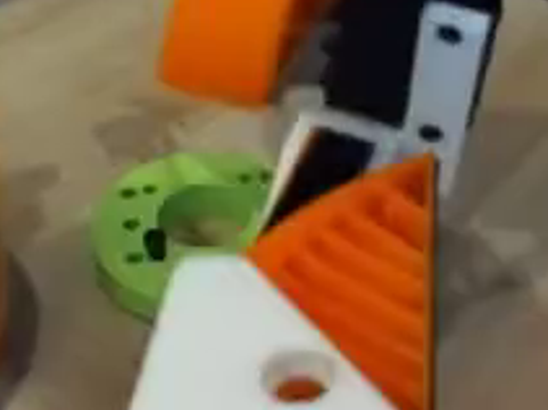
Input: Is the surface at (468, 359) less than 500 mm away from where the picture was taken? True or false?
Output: true
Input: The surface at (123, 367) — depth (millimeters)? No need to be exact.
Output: ~360 mm
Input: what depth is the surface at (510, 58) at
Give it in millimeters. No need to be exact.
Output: ~514 mm
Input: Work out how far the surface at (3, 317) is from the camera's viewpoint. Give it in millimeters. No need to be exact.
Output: ~349 mm
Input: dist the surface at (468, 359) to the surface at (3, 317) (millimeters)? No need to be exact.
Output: ~168 mm
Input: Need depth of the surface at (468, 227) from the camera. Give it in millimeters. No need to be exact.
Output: ~413 mm
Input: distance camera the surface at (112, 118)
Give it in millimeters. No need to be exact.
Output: ~473 mm
